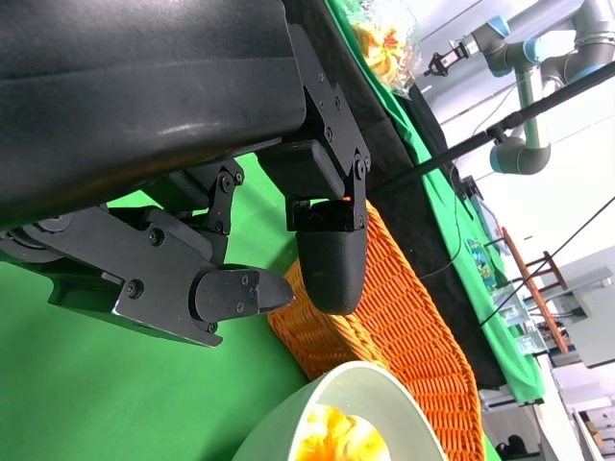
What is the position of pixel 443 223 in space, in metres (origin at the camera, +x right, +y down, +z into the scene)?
(0.296, -0.017, 0.864)

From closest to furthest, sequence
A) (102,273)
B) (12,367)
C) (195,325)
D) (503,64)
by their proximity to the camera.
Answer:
(102,273) → (195,325) → (12,367) → (503,64)

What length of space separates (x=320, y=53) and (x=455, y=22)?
115.3 cm

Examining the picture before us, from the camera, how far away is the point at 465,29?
1.605 meters

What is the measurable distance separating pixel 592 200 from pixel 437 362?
1.866 m

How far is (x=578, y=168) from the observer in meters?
1.787

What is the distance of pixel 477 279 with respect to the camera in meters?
0.901

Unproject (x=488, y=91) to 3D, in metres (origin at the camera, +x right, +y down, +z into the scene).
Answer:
(0.788, -0.629, 1.689)

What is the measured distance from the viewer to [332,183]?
0.131 m

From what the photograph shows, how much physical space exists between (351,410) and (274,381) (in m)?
0.065

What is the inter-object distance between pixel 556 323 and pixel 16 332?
1622 mm

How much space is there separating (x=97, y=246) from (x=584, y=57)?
174.3 centimetres

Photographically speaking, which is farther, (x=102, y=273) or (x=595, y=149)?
(x=595, y=149)

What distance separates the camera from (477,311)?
0.902 metres

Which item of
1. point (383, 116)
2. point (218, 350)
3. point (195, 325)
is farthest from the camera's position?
point (383, 116)

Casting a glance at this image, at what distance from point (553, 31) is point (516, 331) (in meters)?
1.138

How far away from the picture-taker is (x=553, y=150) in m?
1.781

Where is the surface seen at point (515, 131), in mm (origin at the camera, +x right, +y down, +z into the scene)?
(771, -383, 1433)

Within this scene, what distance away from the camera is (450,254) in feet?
2.863

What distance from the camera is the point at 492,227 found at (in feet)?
5.080

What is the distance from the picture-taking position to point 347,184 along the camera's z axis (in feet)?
0.465

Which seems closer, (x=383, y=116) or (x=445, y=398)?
(x=445, y=398)

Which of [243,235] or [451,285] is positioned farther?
[451,285]
